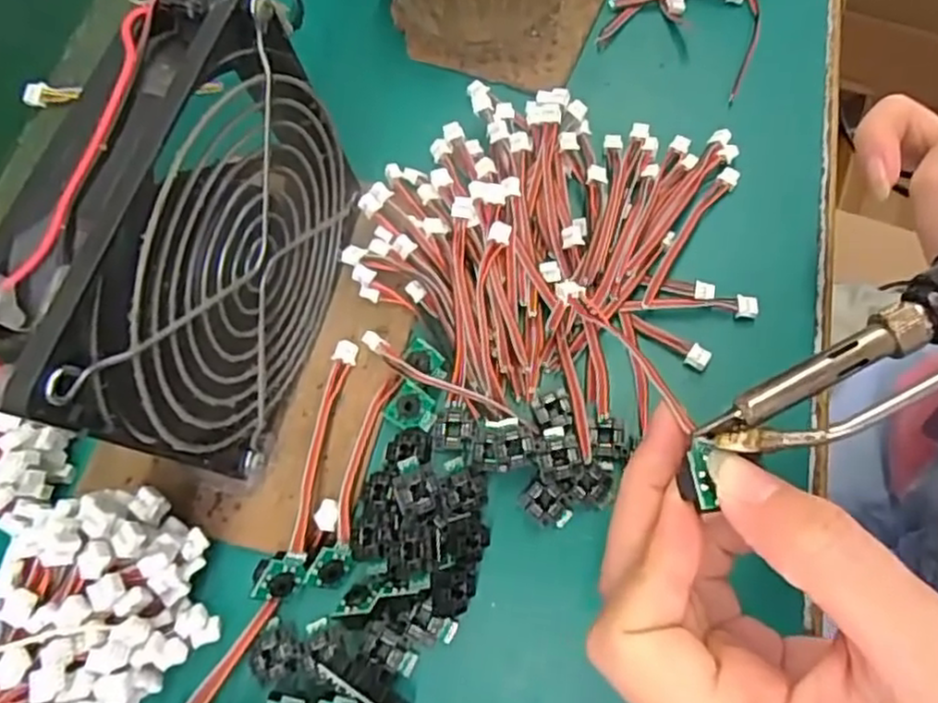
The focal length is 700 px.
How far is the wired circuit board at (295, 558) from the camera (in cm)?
24.2
